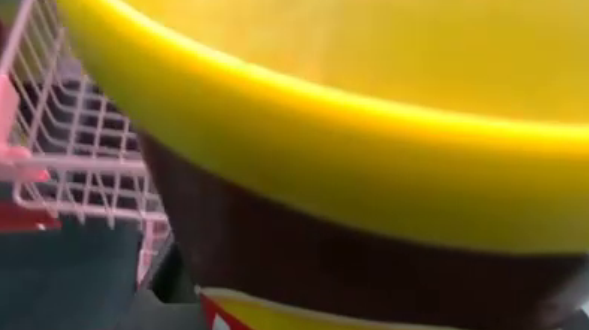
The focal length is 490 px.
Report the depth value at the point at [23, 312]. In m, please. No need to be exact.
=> 0.86 metres
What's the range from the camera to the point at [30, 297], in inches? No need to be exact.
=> 35 inches
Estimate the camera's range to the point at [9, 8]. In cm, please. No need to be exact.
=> 56 centimetres
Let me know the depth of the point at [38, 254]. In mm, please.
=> 914 millimetres
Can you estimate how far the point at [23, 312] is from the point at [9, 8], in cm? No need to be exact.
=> 56 centimetres
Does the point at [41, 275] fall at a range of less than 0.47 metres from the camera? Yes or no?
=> no
